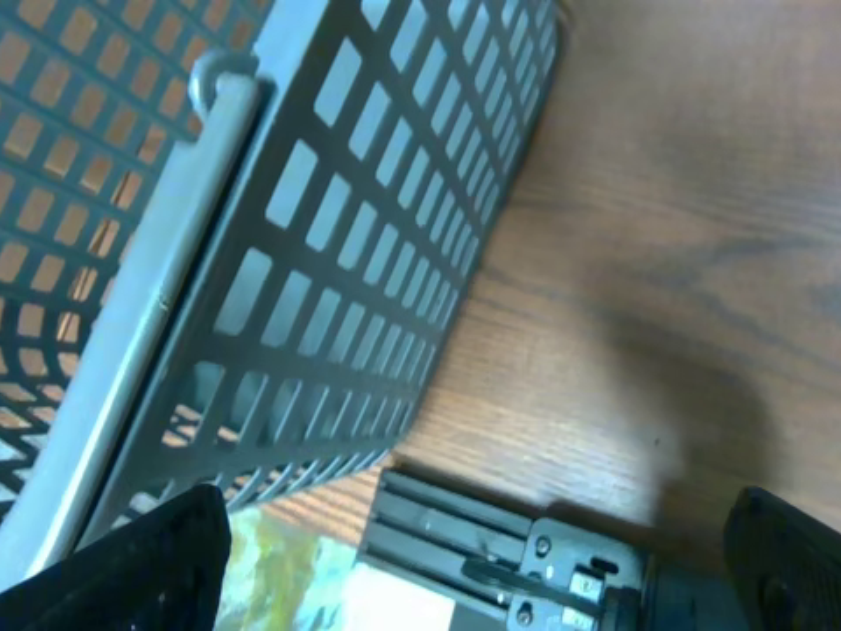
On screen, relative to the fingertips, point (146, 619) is lower.
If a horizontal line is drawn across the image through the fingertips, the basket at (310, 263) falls above it.
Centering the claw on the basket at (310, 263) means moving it 49 millimeters to the left and 9 millimeters up.
